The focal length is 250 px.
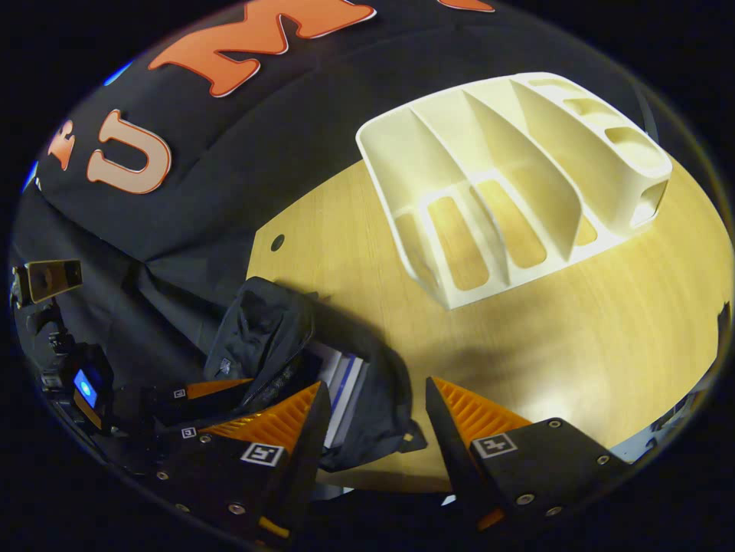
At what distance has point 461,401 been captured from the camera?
102 mm

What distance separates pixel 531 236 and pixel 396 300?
0.216 meters

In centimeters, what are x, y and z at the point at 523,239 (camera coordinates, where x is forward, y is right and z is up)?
(27.3, 20.4, 5.5)

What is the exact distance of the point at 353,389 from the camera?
0.913ft

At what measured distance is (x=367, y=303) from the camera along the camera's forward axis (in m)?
0.377

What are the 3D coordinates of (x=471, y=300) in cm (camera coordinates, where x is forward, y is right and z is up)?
(28.3, 12.8, -3.4)

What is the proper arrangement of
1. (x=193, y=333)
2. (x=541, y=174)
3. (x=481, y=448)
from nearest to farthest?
(x=481, y=448) < (x=541, y=174) < (x=193, y=333)

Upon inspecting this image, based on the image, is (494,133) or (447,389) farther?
(494,133)

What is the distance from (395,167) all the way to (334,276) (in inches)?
9.44

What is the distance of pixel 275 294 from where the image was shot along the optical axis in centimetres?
41.1

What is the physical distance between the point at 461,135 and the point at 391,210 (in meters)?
0.193

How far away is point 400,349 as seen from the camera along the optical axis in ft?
1.018

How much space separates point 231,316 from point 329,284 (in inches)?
8.96

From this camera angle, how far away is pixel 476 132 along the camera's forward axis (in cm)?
26.9

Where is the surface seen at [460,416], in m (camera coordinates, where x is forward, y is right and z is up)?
(0.089, 0.042, -0.072)

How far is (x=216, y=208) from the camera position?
0.599m

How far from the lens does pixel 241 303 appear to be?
1.424 feet

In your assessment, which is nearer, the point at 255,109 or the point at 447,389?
the point at 447,389

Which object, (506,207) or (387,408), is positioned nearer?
(387,408)

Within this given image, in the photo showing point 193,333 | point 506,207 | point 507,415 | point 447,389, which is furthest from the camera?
point 193,333

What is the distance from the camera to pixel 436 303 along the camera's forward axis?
1.024 ft

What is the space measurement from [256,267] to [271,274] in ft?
0.350

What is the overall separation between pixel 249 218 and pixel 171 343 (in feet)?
1.942
